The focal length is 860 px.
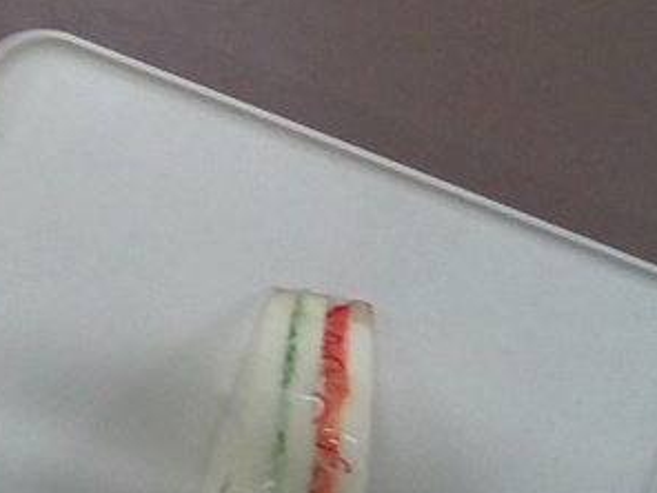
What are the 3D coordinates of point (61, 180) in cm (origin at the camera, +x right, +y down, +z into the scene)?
(-12.0, -3.0, 37.6)

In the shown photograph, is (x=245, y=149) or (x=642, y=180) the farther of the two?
(x=642, y=180)

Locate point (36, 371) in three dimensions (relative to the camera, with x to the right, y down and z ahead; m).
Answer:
(-0.134, 0.058, 0.381)

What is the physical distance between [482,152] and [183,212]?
13.9 cm

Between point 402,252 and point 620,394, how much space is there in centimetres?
12.5

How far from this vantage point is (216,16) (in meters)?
0.384

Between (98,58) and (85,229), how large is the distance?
0.250 ft

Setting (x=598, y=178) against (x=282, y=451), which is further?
(x=598, y=178)

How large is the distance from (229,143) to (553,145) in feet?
0.484

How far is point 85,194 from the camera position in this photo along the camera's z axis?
0.379m

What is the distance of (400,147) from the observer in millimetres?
403

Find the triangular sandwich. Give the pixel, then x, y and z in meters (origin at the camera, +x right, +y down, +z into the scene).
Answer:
(285,458), at (-0.019, 0.092, 0.370)

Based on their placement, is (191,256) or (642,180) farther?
(642,180)

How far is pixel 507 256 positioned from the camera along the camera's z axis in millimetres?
414

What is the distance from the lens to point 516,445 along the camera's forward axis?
422mm

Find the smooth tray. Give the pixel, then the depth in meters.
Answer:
[72, 214], 0.378 meters

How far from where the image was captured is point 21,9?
369mm

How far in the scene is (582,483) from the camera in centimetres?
42.9

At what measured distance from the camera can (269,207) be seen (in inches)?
15.48
